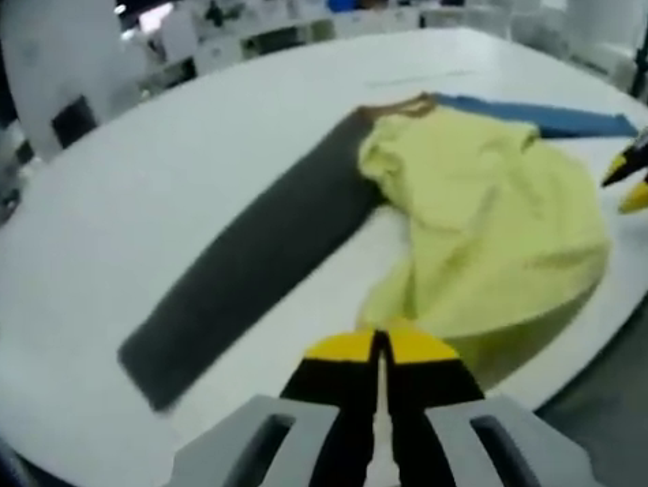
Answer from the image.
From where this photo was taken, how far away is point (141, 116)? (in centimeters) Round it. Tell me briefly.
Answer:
I'd estimate 74 cm.
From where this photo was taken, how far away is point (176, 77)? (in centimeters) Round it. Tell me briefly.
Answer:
I'd estimate 321 cm.
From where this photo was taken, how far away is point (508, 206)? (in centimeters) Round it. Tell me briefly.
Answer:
I'd estimate 25 cm.
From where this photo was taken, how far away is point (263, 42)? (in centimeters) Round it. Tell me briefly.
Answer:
I'd estimate 252 cm.
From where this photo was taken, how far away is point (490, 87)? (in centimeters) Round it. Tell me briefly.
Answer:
I'd estimate 46 cm.
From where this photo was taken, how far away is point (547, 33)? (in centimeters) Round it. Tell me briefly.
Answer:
I'd estimate 181 cm.
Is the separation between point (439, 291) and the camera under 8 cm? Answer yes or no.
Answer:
no
